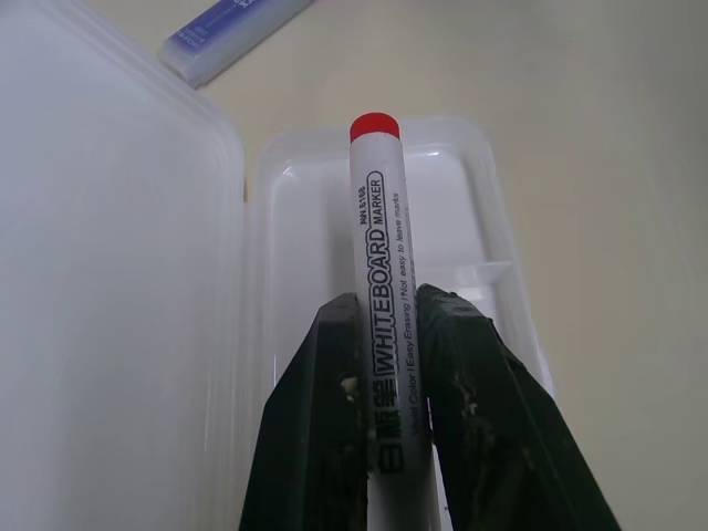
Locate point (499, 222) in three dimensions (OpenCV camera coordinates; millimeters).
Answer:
(52, -16, 155)

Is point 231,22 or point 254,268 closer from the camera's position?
point 254,268

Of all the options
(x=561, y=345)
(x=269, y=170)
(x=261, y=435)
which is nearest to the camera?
(x=261, y=435)

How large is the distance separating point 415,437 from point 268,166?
0.13 metres

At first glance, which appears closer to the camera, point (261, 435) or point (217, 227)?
point (261, 435)

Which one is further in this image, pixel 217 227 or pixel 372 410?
pixel 217 227

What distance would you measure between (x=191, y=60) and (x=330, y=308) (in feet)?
0.54

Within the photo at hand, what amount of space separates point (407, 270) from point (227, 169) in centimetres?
11.0

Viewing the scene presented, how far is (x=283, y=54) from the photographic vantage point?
0.653 ft

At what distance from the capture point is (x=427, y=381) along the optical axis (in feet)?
0.27

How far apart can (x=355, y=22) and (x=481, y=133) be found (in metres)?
0.09

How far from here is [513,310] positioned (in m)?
0.14

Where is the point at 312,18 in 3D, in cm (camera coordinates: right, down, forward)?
(-1.9, -12.1, 20.7)

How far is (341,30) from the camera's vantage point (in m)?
0.20

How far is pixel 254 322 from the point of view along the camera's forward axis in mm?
149

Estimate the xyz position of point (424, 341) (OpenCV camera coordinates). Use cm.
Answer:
(1.4, 1.4, 8.4)

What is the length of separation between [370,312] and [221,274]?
0.09 meters

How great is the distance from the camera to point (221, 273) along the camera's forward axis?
15.6 centimetres

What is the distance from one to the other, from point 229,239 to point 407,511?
115 mm

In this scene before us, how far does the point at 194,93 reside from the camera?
0.19m

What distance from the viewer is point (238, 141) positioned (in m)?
0.18

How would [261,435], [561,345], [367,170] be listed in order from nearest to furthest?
[261,435] → [367,170] → [561,345]

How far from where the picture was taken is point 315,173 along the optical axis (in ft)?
0.56
